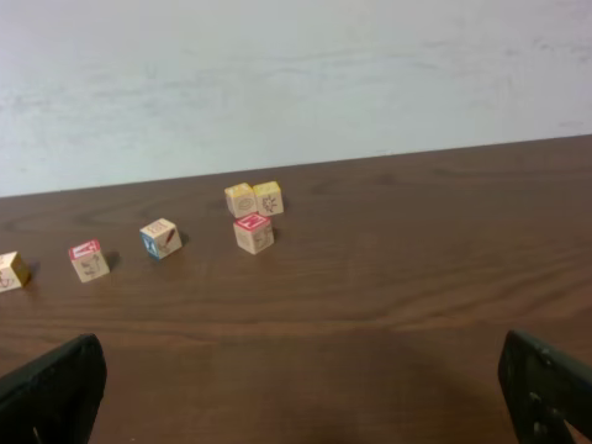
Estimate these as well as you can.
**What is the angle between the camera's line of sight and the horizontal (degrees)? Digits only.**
31

